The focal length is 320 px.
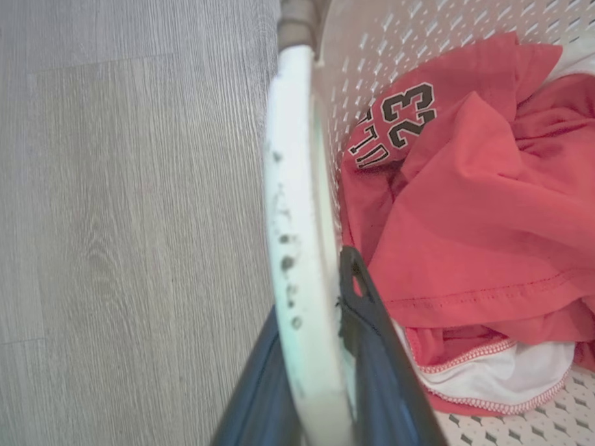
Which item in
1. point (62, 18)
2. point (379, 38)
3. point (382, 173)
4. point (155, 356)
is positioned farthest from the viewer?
point (62, 18)

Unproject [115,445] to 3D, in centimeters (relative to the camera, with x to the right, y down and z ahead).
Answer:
(-20.2, 24.7, 37.1)

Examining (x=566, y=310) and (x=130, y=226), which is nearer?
(x=566, y=310)

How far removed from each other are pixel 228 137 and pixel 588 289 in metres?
0.361

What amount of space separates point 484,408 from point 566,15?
0.701 ft

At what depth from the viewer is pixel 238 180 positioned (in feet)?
1.253

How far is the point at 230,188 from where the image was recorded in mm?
382

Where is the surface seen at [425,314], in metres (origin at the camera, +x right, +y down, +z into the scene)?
(0.062, 0.045, 0.150)

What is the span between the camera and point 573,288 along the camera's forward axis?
0.448ft

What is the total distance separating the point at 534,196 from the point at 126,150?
0.410 m

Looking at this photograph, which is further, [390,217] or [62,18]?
[62,18]

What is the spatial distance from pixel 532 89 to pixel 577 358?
0.162m

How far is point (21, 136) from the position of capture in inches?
15.83

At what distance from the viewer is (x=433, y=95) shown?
16.1 centimetres

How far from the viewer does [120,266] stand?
0.382 m

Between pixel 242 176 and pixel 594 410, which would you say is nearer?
pixel 594 410

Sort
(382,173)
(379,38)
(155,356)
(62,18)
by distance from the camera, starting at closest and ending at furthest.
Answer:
(379,38), (382,173), (155,356), (62,18)

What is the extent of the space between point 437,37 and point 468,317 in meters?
0.139

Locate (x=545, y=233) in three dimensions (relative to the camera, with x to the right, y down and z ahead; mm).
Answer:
(108, 5, 125)

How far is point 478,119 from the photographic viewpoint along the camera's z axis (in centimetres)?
12.7

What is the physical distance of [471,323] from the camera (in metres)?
0.145

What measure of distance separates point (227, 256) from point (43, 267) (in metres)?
0.209

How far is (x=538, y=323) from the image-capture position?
0.144 meters
